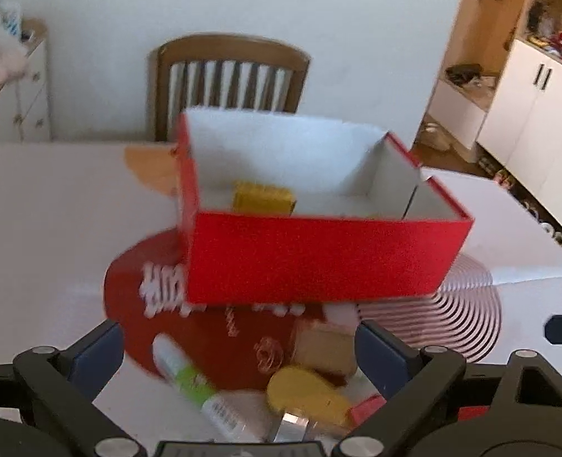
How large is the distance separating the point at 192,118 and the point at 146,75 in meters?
0.758

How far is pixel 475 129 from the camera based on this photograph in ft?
8.693

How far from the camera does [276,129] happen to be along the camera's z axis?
19.86 inches

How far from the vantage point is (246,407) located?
308 mm

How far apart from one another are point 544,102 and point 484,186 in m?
1.889

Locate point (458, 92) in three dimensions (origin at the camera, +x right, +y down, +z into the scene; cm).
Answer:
(131.5, -98.1, 274.5)

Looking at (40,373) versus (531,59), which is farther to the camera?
(531,59)

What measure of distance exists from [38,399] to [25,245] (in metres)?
0.376

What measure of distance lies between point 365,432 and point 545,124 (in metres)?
2.617

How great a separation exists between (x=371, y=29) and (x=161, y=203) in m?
1.012

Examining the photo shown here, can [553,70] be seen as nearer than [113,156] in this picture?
No

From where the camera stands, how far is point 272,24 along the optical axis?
110.2 cm

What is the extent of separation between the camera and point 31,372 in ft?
0.260

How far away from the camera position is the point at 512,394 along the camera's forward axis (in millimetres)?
71

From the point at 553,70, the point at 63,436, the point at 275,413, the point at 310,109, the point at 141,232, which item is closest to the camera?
the point at 63,436

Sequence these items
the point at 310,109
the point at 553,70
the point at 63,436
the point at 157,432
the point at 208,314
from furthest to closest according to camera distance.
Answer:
the point at 553,70
the point at 310,109
the point at 208,314
the point at 157,432
the point at 63,436

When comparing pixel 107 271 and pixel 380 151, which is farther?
pixel 380 151

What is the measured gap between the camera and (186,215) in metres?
0.376

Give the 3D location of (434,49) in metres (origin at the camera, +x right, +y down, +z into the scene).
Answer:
(0.543, -0.610, 1.278)

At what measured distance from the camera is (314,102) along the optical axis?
130.6 centimetres

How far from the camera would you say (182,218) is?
412mm

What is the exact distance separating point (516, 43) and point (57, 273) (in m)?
2.795

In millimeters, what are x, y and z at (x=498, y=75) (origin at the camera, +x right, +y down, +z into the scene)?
(1671, -1140, 2698)
